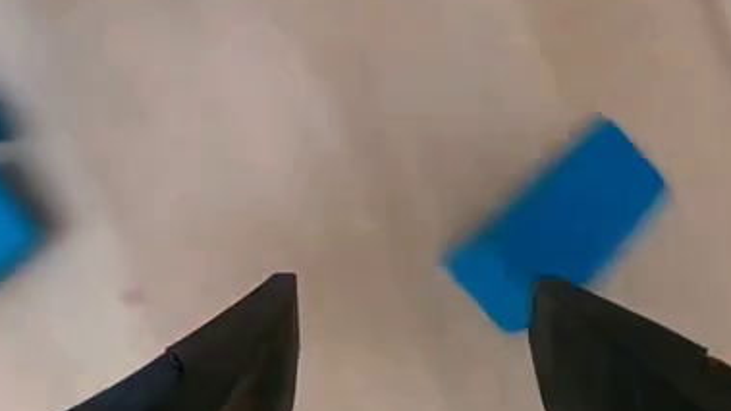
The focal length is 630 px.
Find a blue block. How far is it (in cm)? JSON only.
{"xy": [558, 234], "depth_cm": 16.6}
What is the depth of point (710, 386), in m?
0.07
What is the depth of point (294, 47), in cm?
18.3
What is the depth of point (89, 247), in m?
0.18
